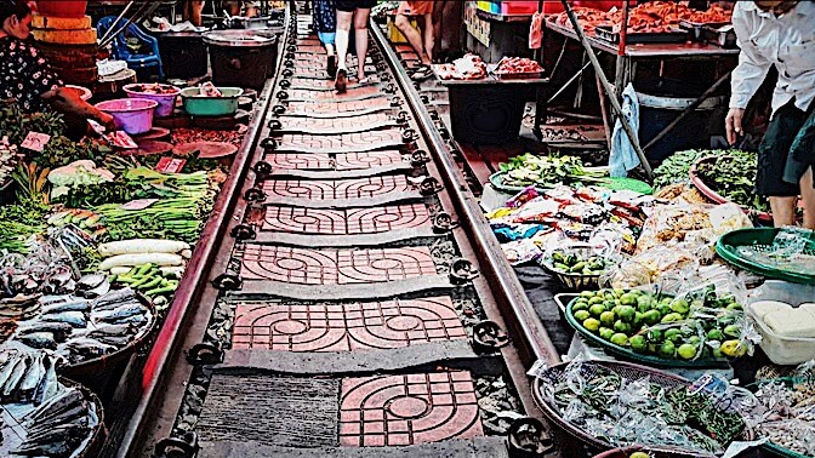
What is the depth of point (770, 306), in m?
3.855
